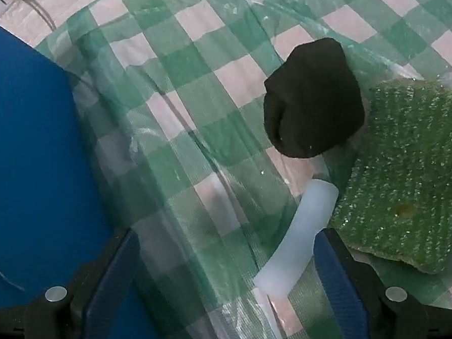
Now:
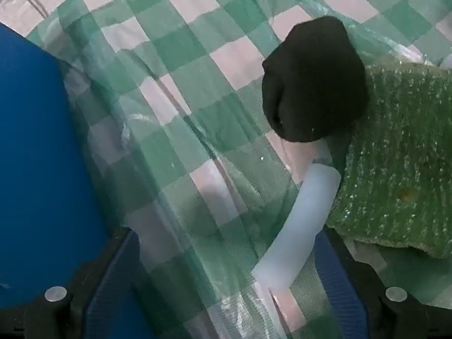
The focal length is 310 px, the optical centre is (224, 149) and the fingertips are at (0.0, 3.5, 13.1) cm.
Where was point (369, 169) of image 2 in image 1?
[371, 183]
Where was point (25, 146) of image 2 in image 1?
[38, 155]
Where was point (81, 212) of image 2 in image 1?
[90, 220]
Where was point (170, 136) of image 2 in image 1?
[176, 150]
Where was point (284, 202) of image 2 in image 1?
[283, 215]
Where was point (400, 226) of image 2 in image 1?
[395, 240]
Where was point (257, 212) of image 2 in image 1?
[258, 224]
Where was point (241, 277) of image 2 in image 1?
[242, 283]
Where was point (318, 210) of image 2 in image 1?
[317, 222]
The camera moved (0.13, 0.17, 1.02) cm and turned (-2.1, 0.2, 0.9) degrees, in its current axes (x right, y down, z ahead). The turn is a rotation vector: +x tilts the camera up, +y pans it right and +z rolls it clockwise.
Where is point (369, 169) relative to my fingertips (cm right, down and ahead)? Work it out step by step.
Same point in image 1: (371, 183)
Lens distortion: too large to triangulate
Depth by eye ≈ 15.0 cm
Right of the camera ≈ 7.6 cm
Down from the camera ≈ 1.0 cm
From the fingertips = (right, down, depth) − fingertips = (7.6, 1.0, 15.0) − (0.0, 3.5, 13.1) = (7.6, -2.5, 1.9) cm
If I closed now, would that point be between the fingertips? no
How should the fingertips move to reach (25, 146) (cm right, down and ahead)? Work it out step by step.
Same point in image 1: (38, 155)
Lens distortion: too large to triangulate
Depth by eye ≈ 14.8 cm
Right of the camera ≈ -11.1 cm
Down from the camera ≈ -0.2 cm
From the fingertips = (right, down, depth) − fingertips = (-11.1, -0.2, 14.8) − (0.0, 3.5, 13.1) = (-11.1, -3.7, 1.7) cm
If I closed now, would that point be between the fingertips? no
